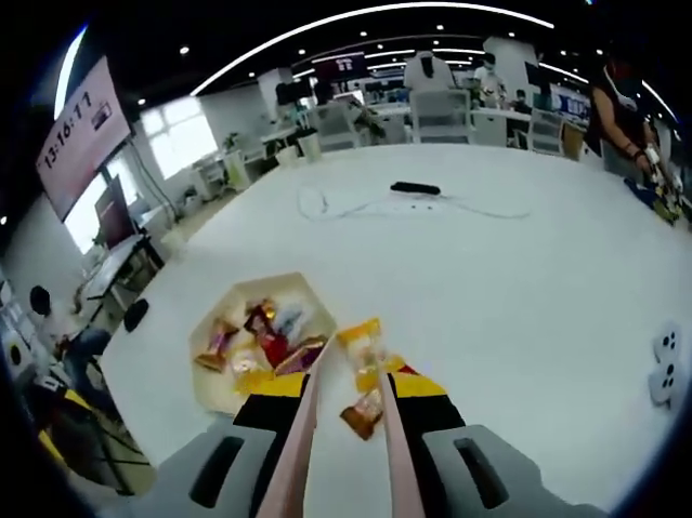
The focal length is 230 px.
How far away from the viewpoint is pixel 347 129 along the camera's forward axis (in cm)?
177.4

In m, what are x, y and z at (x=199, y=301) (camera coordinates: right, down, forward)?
(-0.279, 0.078, 0.370)

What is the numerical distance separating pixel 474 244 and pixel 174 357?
519 millimetres

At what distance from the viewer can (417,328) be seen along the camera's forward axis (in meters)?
0.241

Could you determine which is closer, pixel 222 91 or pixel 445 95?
pixel 445 95

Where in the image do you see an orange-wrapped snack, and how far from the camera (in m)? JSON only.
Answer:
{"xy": [364, 413], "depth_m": 0.174}

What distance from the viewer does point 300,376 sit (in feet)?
0.302

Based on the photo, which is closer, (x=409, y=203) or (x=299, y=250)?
(x=299, y=250)

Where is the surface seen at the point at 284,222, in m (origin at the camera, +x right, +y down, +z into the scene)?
(-0.144, -0.087, 0.520)

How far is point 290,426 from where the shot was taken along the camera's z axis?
57 millimetres

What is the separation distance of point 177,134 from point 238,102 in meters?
1.895

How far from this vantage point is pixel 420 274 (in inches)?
11.90

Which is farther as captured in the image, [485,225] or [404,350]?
[485,225]

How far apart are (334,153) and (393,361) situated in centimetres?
97.7

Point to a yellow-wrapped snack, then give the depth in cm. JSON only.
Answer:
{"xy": [362, 348], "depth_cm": 21.9}

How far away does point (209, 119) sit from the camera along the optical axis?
387.1 centimetres

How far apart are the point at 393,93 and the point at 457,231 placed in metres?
5.875

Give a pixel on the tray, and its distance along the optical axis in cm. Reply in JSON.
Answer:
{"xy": [211, 393], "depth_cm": 21.2}

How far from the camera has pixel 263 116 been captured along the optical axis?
5.044 meters

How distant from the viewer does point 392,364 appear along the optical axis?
196mm
